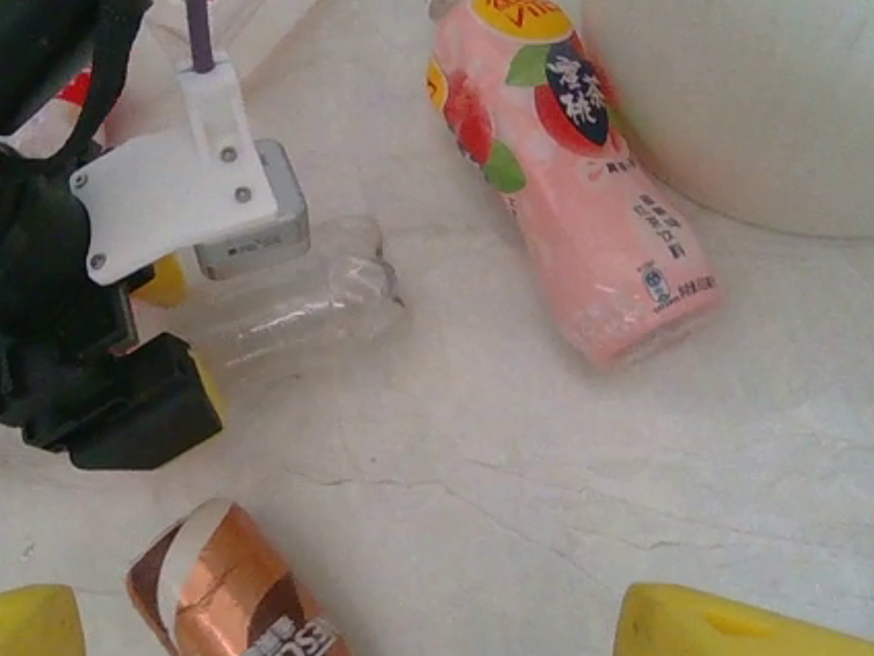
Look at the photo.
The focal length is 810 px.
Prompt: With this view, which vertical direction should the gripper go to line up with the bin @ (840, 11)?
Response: up

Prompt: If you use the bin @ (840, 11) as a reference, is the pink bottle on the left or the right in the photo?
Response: left

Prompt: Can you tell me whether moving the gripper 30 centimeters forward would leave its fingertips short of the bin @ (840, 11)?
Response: no

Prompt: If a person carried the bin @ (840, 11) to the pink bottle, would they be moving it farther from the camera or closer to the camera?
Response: farther

